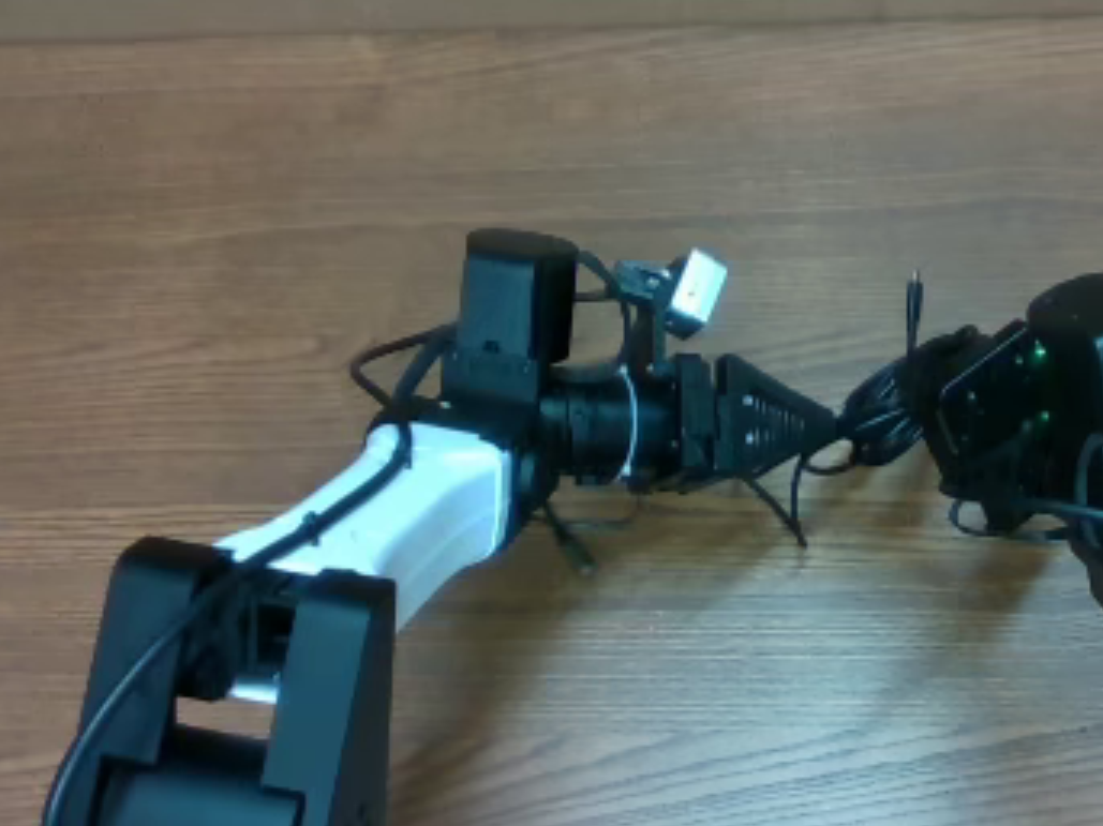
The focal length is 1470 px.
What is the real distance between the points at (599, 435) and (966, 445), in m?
0.19
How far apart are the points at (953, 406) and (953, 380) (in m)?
0.01
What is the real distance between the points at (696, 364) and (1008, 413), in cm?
16.6
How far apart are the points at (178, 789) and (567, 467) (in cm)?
33.4
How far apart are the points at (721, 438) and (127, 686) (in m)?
0.37
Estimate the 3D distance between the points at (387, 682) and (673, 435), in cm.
30.4
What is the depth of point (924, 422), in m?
0.76
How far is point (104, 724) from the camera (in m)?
0.49
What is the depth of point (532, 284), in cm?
72.0
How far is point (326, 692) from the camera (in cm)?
48.5
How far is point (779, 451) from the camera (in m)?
0.81
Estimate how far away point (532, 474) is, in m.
0.70
